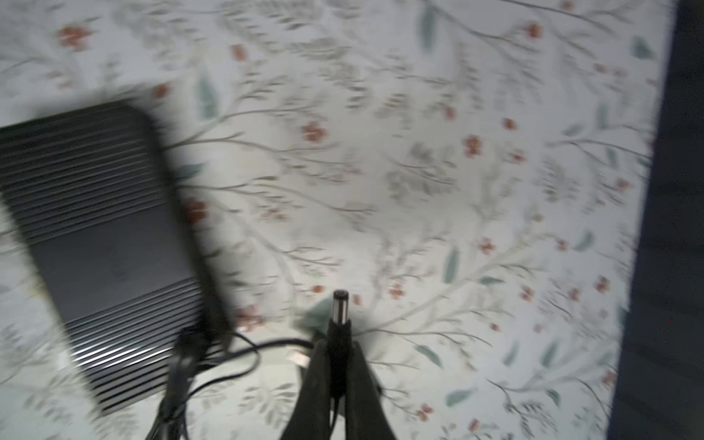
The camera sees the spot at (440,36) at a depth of 0.186 m.
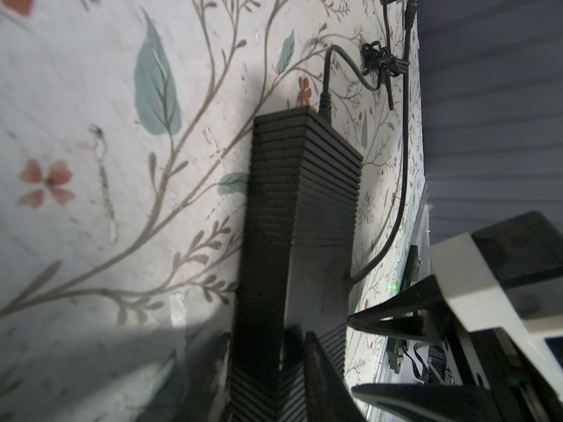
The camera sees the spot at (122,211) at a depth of 0.064 m.
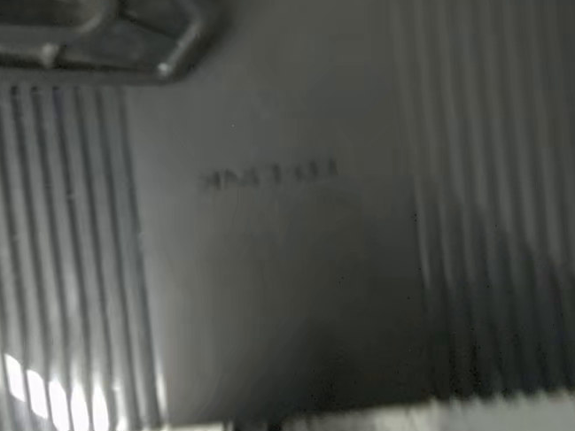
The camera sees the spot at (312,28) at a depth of 0.082 m.
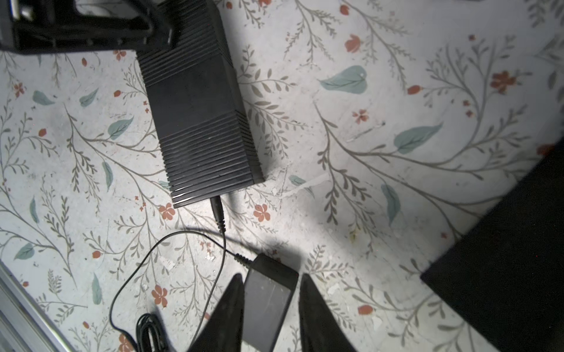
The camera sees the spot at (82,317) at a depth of 0.202 m.
